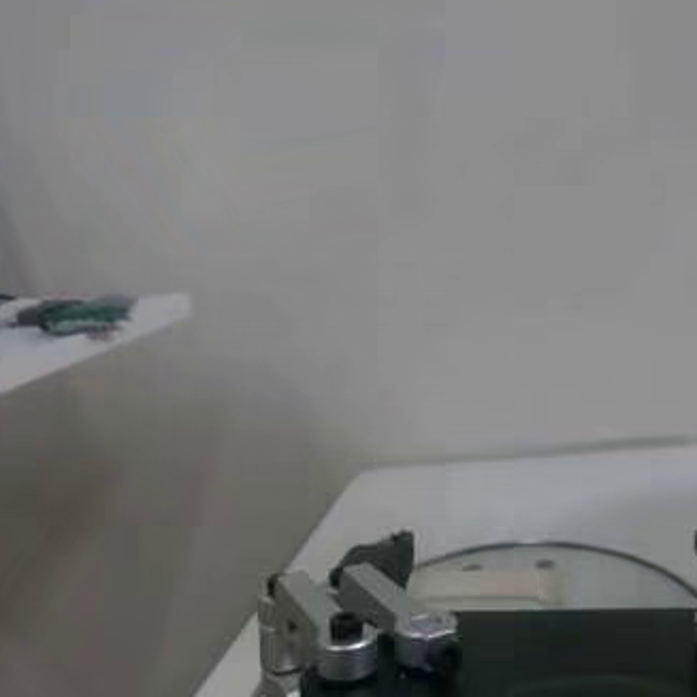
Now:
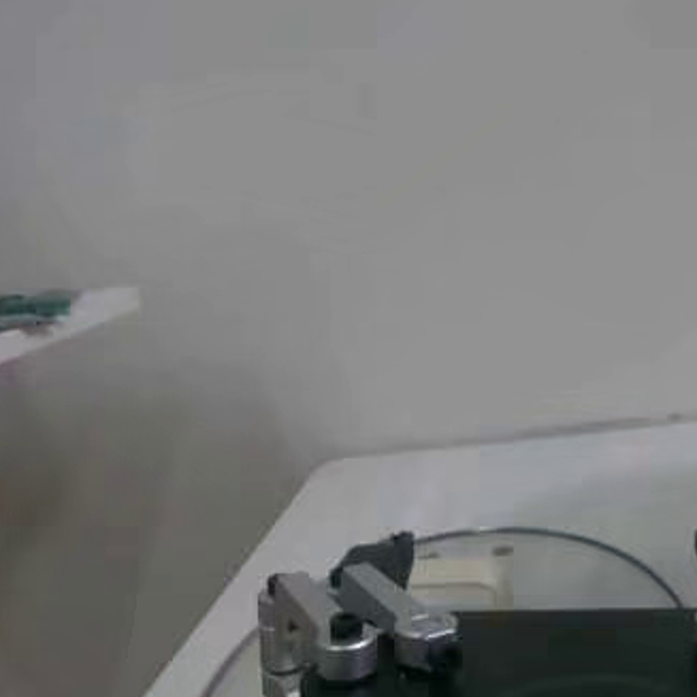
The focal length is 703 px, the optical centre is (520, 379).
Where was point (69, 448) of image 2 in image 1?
[116, 450]
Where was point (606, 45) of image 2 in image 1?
[655, 69]
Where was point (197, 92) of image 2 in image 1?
[255, 108]
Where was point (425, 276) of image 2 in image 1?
[469, 290]
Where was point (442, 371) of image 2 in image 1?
[482, 385]
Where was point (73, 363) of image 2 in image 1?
[124, 367]
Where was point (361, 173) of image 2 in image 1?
[410, 189]
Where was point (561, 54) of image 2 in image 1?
[611, 77]
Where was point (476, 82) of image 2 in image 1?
[526, 102]
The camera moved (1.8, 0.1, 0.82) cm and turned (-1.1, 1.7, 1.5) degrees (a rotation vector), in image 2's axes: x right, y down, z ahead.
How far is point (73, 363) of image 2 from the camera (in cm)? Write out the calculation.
Same point in image 1: (124, 367)
Lens distortion: small
Corrected for the turn = (124, 367) rotated by (1.1, -1.7, -1.5) degrees = (96, 364)
Disparity in x = 96 − 73 = 23 px
Pixels from centre = 96 − 520 = -424 px
Depth = (focal length × move right − pixels from centre × move ahead) / disparity = (703 × 1.8 − (-424) × 0.82) / 23 = (1265.4 − (-347.68)) / 23 = 1613.08 / 23 = 70.1 cm
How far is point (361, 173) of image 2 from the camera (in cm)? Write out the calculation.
Same point in image 1: (410, 189)
Lens distortion: small
Corrected for the turn = (410, 189) rotated by (1.1, -1.7, -1.5) degrees = (383, 177)
Disparity in x = 383 − 361 = 22 px
Pixels from centre = 383 − 520 = -137 px
Depth = (focal length × move right − pixels from centre × move ahead) / disparity = (703 × 1.8 − (-137) × 0.82) / 22 = (1265.4 − (-112.34)) / 22 = 1377.74 / 22 = 62.6 cm
